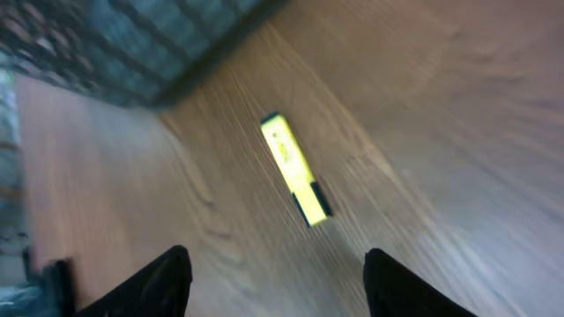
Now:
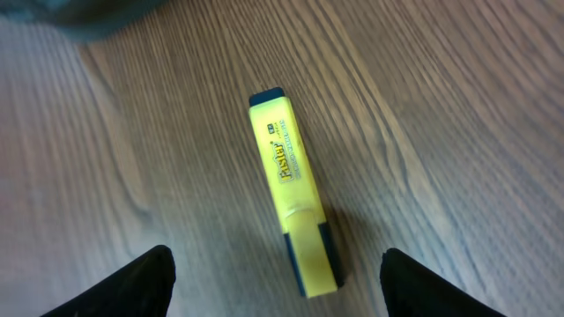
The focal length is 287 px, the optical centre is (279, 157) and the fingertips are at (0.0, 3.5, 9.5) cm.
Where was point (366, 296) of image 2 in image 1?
[348, 220]
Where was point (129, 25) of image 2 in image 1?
[184, 98]
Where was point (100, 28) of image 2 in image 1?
[169, 103]
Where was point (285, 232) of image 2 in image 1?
[292, 193]
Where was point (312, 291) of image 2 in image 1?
[312, 222]
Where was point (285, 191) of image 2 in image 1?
[288, 168]
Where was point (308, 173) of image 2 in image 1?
[301, 155]
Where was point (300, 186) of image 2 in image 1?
[297, 163]
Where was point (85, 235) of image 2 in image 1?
[178, 223]
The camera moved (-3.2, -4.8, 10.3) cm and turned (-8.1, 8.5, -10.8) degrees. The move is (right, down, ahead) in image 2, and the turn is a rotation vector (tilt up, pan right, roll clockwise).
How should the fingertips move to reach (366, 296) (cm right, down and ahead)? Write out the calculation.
In image 1: (348, 220)
Lens distortion: small
Corrected for the turn = (348, 220) rotated by (8.1, -8.5, 10.8) degrees = (295, 185)
Parallax in y = 185 - 296 = -111 px
Pixels from centre = 185 - 157 = 28 px
Depth = (focal length * move down - pixels from centre * move ahead) / parallax = (287 * (-4.8) - 28 * 10.3) / (-111) = (-1377.6 - 288.4) / (-111) = -1666 / (-111) = 15.0 cm
Right of the camera = (x - centre x) * depth / focal length = (366 - 279) * 15.0 / 287 = 4.5 cm
Down from the camera = (y - centre y) * depth / focal length = (296 - 157) * 15.0 / 287 = 7.3 cm
Offset = (right, down, depth) - fingertips = (4.5, 7.3, 15.0) - (0.0, 3.5, 9.5) = (4.5, 3.8, 5.5) cm
Between the fingers? no
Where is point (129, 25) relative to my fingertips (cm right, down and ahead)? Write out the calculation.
In image 1: (184, 98)
Lens distortion: small, but the shift is too small to rely on once the turn is undone
Depth by eye ≈ 21.6 cm
Right of the camera ≈ -11.5 cm
Down from the camera ≈ -10.0 cm
Offset = (right, down, depth) - fingertips = (-11.5, -10.0, 21.6) - (0.0, 3.5, 9.5) = (-11.5, -13.5, 12.1) cm
Between the fingers? no
